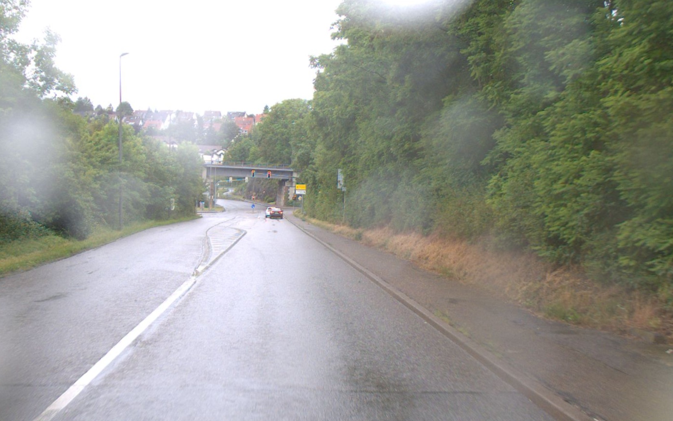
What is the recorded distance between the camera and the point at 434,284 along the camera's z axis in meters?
15.8

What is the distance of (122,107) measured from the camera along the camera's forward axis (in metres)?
45.7

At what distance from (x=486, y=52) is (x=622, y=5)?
23.9 ft

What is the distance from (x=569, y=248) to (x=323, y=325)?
5.56 meters

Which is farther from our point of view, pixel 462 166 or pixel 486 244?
pixel 462 166

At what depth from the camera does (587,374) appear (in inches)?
291

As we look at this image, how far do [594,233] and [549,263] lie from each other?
93.5 inches

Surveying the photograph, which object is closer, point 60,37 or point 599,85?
point 599,85

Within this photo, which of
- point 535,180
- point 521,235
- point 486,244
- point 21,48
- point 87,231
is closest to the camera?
point 535,180

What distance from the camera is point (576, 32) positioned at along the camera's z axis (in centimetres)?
1513

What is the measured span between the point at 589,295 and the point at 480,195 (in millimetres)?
9203

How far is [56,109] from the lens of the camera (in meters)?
23.1

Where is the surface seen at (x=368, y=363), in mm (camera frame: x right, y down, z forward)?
(320, 1465, 7924)

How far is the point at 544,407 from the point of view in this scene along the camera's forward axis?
630 cm

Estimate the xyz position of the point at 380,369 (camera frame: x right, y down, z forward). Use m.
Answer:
(0.42, 1.46, 7.61)

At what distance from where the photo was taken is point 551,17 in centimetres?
1533

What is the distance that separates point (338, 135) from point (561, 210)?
37.6 m

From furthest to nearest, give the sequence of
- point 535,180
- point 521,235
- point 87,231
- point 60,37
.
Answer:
point 87,231, point 60,37, point 521,235, point 535,180

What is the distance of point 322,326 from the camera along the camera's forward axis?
10.2 meters

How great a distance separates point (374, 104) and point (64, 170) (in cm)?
1449

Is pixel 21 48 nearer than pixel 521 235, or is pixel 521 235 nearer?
pixel 521 235

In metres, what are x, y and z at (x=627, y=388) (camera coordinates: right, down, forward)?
(2.51, 1.47, 6.92)

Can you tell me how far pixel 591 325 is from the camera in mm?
11150
